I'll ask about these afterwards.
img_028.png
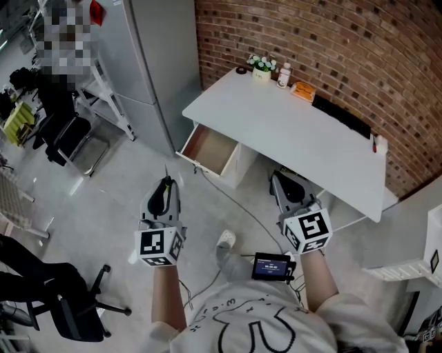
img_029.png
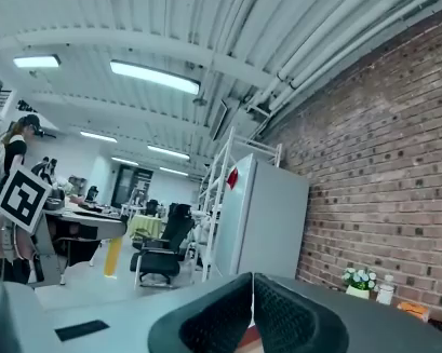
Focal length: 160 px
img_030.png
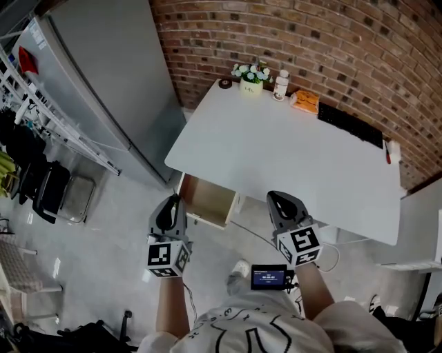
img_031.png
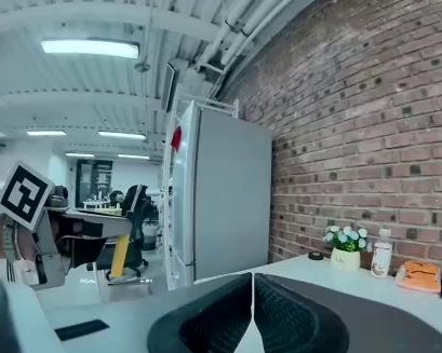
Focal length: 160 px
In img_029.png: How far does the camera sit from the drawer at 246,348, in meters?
0.49
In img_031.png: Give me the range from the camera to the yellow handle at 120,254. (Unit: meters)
0.22
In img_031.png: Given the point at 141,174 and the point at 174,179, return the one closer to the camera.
point at 174,179
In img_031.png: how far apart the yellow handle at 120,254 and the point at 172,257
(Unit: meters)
1.10
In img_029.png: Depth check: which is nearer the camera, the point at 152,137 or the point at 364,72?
point at 364,72
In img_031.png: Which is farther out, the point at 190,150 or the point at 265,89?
point at 265,89
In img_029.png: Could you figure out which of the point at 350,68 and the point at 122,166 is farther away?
point at 122,166
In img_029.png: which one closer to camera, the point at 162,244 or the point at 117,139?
point at 162,244
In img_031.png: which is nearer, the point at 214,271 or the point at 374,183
point at 374,183
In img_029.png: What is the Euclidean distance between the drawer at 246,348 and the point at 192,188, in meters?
4.18
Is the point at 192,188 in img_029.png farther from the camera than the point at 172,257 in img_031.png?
yes
